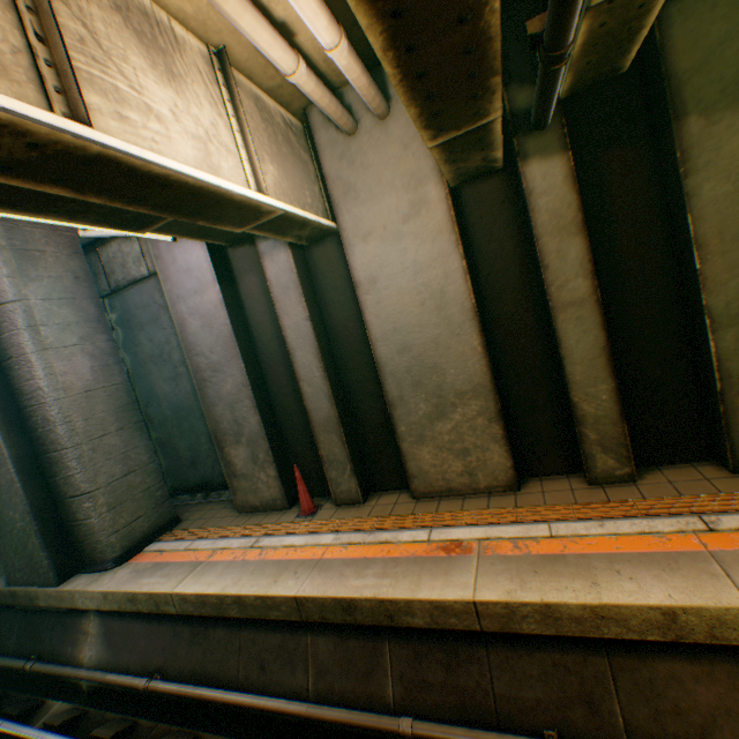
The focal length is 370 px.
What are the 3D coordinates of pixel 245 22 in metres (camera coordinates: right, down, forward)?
(-0.94, -2.63, 2.80)

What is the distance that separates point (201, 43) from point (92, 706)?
8388 millimetres

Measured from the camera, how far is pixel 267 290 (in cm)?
614

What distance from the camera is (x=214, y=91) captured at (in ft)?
11.7

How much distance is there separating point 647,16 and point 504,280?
103 inches

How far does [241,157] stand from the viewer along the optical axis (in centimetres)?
372

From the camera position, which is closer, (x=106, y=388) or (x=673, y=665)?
(x=673, y=665)

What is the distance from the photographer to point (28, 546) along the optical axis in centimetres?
606

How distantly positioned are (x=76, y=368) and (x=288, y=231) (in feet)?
14.6

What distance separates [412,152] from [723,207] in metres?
3.35

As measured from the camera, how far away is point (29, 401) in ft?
19.4

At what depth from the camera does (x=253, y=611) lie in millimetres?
4484

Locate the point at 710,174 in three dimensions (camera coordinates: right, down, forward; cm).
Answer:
(345, -197, 373)

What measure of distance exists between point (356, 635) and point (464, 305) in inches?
160

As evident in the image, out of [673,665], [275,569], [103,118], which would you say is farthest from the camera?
[275,569]

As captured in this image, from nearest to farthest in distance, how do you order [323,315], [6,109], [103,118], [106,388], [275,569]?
[6,109] < [103,118] < [275,569] < [323,315] < [106,388]

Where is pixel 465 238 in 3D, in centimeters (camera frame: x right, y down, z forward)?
(129, -176, 496)

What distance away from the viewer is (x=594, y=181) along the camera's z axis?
14.3ft

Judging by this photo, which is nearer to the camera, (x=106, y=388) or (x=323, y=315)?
(x=323, y=315)

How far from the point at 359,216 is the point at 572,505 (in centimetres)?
453

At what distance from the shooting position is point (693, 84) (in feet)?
12.0

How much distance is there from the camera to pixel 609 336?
15.2 ft

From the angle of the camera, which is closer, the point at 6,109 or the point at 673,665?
the point at 6,109
